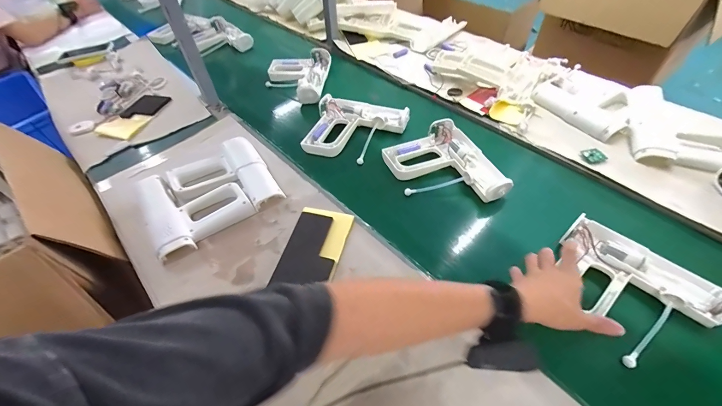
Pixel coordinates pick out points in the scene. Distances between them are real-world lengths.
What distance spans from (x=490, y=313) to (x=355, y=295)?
14.8 cm

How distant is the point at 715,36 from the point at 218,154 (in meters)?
1.544

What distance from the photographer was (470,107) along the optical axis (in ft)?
2.607

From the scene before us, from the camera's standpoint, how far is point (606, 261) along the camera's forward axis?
0.510 metres

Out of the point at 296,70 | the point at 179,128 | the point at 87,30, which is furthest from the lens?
the point at 87,30

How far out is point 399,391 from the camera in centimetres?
41.2

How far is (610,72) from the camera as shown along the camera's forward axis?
1.244m

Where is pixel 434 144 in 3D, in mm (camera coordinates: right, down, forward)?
(162, -128, 707)

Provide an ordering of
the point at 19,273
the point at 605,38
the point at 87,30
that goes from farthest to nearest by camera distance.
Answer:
the point at 87,30
the point at 605,38
the point at 19,273

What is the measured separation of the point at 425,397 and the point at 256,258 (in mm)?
343

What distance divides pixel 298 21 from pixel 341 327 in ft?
3.739

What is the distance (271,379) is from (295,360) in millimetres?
24

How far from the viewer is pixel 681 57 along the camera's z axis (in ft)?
3.826

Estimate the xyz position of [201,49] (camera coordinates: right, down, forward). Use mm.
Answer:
(-563, -543, 1138)

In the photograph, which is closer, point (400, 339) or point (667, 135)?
point (400, 339)

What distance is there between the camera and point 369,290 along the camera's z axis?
31.6 cm

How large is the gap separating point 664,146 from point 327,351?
0.771m

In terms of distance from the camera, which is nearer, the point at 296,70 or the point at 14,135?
the point at 14,135

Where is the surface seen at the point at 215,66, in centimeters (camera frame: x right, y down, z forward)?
(-52.1, -48.8, 115.3)

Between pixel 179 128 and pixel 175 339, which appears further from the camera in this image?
pixel 179 128

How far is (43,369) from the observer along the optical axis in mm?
172

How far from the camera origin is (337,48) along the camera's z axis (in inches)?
40.68

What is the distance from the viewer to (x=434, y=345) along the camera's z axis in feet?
1.413
